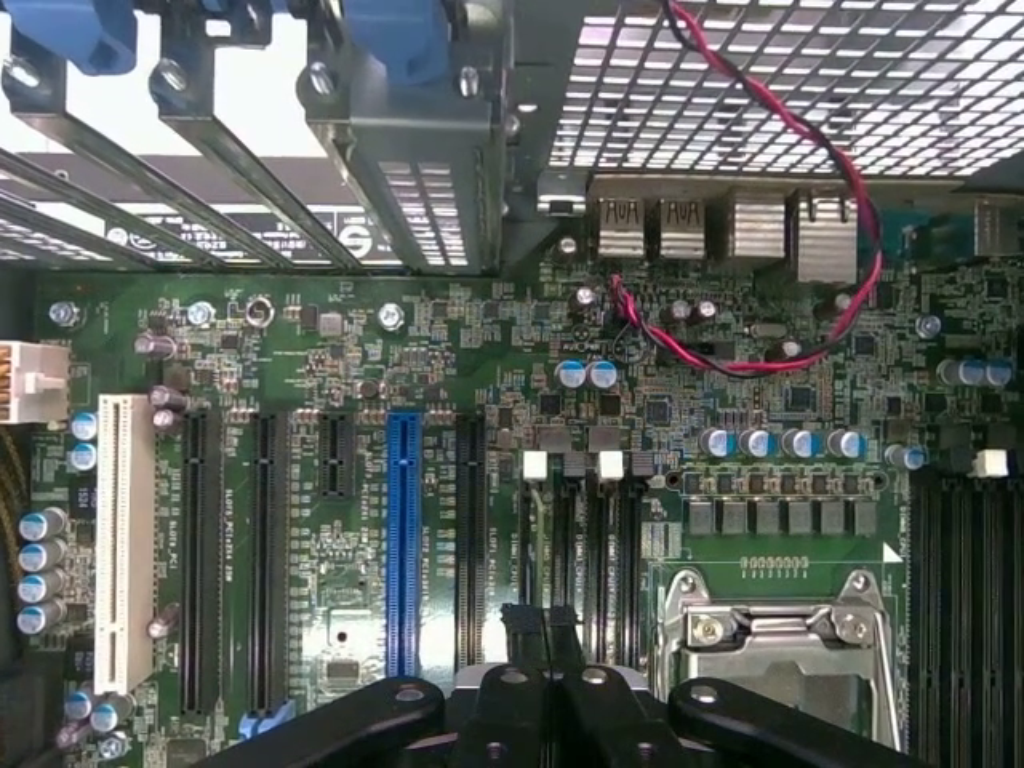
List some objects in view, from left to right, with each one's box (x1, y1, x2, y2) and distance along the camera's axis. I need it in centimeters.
green motherboard: [32, 253, 1021, 768]; 19.5 cm
white plastic connector: [94, 395, 155, 694]; 18.0 cm
white plastic connector: [522, 451, 547, 482]; 17.9 cm
white plastic connector: [597, 451, 624, 483]; 17.8 cm
red and black wire: [610, 0, 883, 378]; 9.0 cm
white plastic connector: [971, 450, 1010, 478]; 18.3 cm

